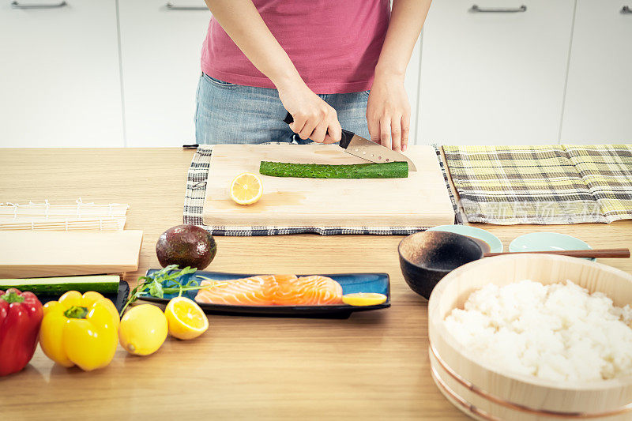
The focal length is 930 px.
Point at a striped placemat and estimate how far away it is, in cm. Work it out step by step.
Position in the image: (199, 195)
Opposite edges: (185, 197), (462, 221)
Apparent size = √((462 − 185)² + (221 − 197)²) = 278 px
Physical size ≈ 45.3 cm
Distance = focal length × physical size / apparent size = 930 × 45.3 / 278 = 151.5 cm
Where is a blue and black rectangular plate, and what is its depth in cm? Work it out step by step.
Position in the image: (292, 312)
Opposite edges: (141, 298), (389, 295)
Apparent size = √((389 − 141)² + (298 − 295)²) = 248 px
Physical size ≈ 31.9 cm
Distance = focal length × physical size / apparent size = 930 × 31.9 / 248 = 119.6 cm
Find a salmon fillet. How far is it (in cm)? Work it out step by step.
Position in the image: (272, 291)
Opposite edges: (195, 297), (340, 289)
Apparent size = √((340 − 195)² + (297 − 289)²) = 145 px
Physical size ≈ 18.6 cm
Distance = focal length × physical size / apparent size = 930 × 18.6 / 145 = 119.3 cm
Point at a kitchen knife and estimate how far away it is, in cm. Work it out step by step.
Position in the image: (366, 148)
Opposite edges: (284, 119), (415, 168)
Apparent size = √((415 − 284)² + (168 − 119)²) = 140 px
Physical size ≈ 24.1 cm
Distance = focal length × physical size / apparent size = 930 × 24.1 / 140 = 160.1 cm
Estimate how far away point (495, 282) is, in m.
1.139
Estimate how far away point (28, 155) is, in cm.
168.6
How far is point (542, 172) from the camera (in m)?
1.634
